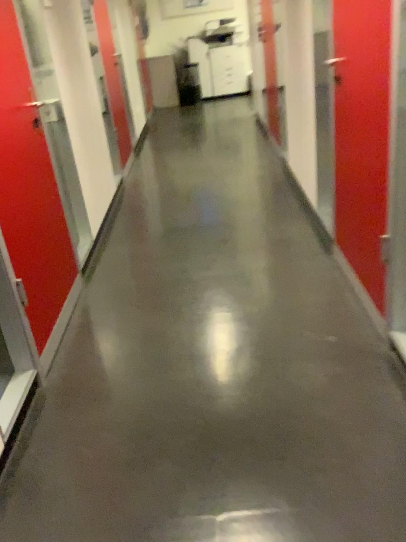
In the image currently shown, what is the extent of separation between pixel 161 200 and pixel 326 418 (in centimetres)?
296

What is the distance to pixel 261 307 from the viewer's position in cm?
285

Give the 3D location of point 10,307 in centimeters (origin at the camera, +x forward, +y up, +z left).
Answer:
(223, -15, 76)

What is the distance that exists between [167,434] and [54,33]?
7.75 feet

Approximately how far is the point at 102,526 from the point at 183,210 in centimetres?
294

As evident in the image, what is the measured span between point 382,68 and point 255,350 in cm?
123

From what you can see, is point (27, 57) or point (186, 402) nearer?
point (186, 402)

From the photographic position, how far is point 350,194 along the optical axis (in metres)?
2.86

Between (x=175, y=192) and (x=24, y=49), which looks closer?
(x=24, y=49)

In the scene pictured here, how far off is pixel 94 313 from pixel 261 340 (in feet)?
3.10

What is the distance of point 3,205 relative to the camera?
2.18m

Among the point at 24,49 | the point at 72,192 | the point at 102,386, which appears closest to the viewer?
the point at 102,386

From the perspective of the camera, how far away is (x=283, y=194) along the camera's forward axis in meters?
4.45

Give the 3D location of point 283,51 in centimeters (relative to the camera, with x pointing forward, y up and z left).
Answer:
(472, 178, -65)

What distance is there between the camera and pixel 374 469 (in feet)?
5.88

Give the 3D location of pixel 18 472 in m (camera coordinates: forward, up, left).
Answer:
(1.96, -0.71, 0.65)

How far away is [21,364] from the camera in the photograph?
2.34m

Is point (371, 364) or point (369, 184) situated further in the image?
point (369, 184)

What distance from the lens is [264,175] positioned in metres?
4.98

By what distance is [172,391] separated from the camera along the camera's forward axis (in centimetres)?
231

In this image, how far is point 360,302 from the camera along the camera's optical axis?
2772 millimetres

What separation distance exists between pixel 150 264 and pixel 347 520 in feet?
7.11

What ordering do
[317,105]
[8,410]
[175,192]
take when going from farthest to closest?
[175,192] → [317,105] → [8,410]
